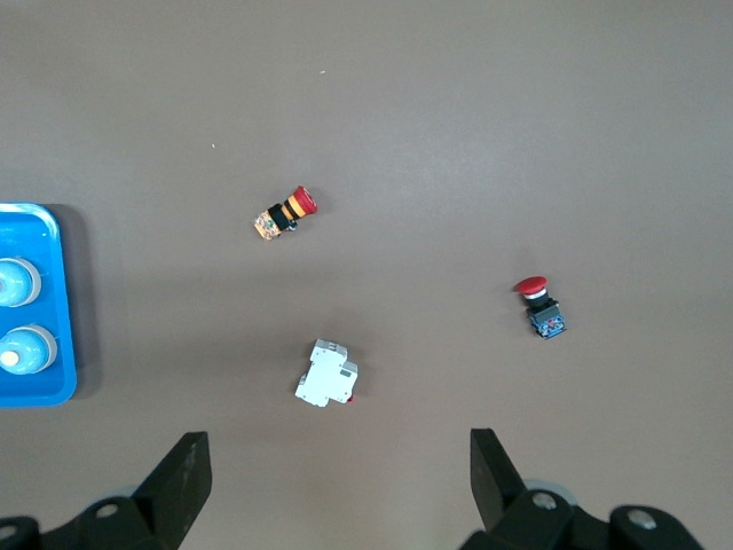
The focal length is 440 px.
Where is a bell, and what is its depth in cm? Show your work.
Location: (24, 351)
Endpoints: (28, 325), (28, 374)
Span in pixels = 374 - 325 = 49 px
Real span ≈ 6.1 cm
Distance = focal length × real span / span in pixels = 440 × 6.1 / 49 = 54.8 cm
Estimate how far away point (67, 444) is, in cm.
61.8
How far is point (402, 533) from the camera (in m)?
0.650
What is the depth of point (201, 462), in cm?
14.2
